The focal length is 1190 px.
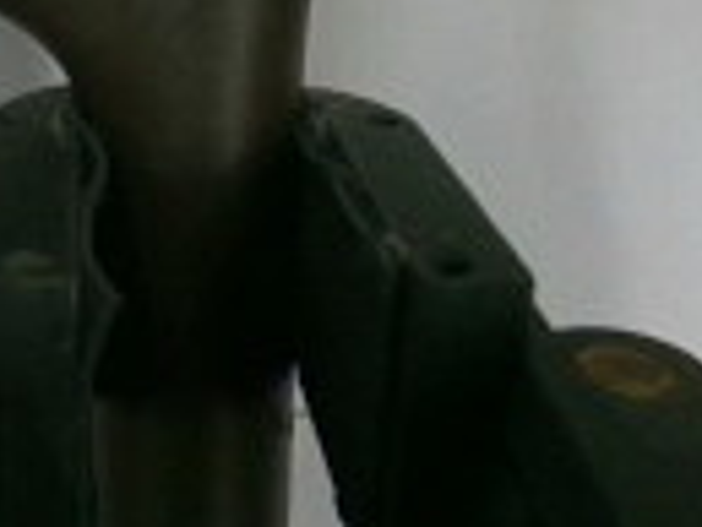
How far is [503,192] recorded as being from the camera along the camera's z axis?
0.518 feet

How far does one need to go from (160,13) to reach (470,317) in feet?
0.092

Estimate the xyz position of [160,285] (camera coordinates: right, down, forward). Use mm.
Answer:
(-14, 2, 86)

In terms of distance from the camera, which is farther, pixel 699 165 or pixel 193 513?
pixel 699 165

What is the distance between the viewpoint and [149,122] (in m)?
0.081

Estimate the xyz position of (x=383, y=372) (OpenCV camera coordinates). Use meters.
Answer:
(0.002, 0.006, 0.076)

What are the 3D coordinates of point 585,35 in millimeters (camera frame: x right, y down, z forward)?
(29, -30, 160)

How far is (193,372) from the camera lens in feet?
0.290

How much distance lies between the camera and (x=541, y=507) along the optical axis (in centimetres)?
7.1

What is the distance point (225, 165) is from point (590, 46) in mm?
89

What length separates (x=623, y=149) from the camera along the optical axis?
6.46 inches

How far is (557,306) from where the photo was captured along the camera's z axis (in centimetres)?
16.3

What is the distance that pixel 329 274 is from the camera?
84mm

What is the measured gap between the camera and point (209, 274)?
0.284 ft

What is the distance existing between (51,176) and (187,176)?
0.010 m

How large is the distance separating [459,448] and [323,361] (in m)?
0.013

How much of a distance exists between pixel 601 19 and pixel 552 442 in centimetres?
10.2

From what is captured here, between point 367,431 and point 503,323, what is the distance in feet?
0.038

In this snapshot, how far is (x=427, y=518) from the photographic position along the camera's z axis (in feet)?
0.260
